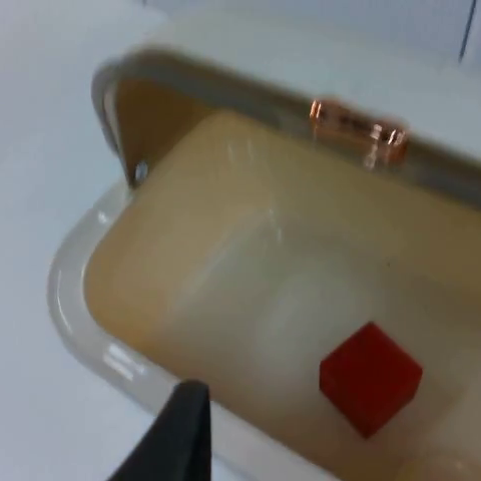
**Question:** Any idea how wide the red block @ <370, 378> is?
a. 6.3 centimeters b. 3.7 centimeters c. 2.2 centimeters
**Answer:** a

